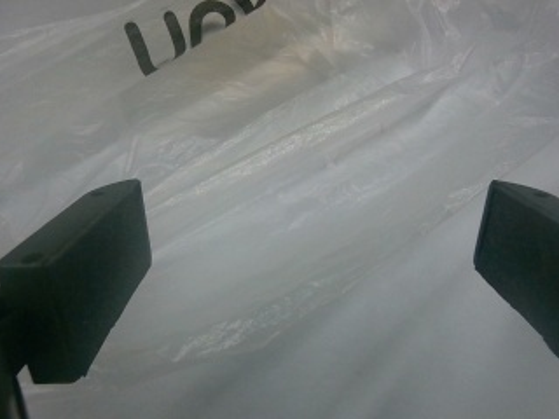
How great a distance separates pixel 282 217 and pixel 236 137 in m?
0.058

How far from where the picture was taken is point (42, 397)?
0.367 feet

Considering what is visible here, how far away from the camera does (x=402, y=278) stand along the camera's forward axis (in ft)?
0.438

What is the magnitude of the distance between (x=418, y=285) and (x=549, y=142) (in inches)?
4.18

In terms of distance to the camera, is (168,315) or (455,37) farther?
(455,37)

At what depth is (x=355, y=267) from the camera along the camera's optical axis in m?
0.137

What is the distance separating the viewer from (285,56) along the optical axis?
240 mm

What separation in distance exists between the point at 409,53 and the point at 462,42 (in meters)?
0.037

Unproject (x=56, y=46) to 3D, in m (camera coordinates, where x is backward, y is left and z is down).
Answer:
(-0.273, 0.160, -0.117)

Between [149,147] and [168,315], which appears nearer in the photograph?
[168,315]

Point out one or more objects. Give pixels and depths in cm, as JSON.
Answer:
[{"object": "bag", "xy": [292, 149], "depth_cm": 17.9}]

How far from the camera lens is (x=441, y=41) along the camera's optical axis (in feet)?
0.797

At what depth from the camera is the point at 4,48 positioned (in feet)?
0.898

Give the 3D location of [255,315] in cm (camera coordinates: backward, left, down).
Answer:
(-13.1, 0.8, 3.6)

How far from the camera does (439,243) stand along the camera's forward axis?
0.142m

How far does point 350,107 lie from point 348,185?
0.199ft

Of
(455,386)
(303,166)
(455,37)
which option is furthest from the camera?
(455,37)

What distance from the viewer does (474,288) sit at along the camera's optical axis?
13.1 cm
